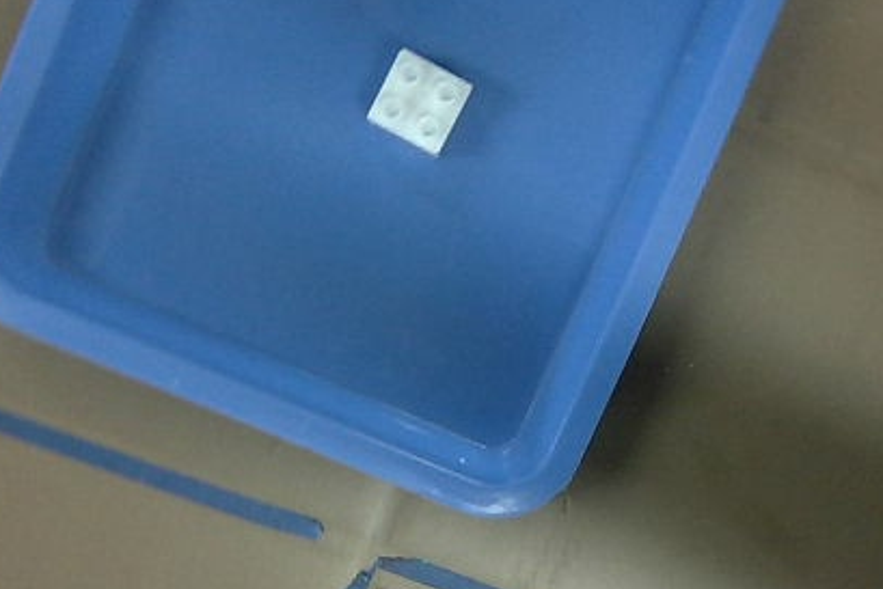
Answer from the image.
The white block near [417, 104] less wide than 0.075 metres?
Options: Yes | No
Yes
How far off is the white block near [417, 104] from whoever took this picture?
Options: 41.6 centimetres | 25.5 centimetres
41.6 centimetres
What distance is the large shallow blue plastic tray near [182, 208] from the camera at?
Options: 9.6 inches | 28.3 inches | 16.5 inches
16.5 inches
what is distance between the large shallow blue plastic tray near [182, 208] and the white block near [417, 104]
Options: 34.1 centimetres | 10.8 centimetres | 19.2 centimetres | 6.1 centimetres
10.8 centimetres
